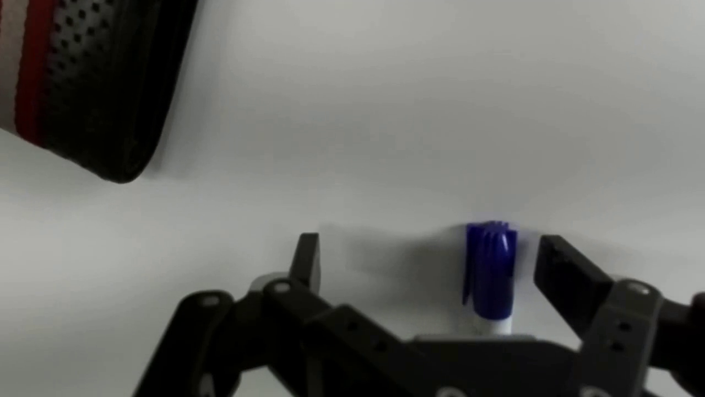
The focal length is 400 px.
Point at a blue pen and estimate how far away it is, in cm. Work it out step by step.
Location: (493, 275)
Edge pixels: (465, 277), (513, 279)
Apparent span = √((513 - 465)² + (279 - 277)²) = 48 px
Physical span ≈ 1.9 cm
Distance from the camera = focal length · physical span / apparent span = 400 · 1.9 / 48 = 15.8 cm
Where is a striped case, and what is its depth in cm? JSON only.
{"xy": [105, 87], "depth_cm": 14.1}
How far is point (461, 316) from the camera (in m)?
0.183
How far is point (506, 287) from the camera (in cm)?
16.8
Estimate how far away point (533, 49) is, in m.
0.140
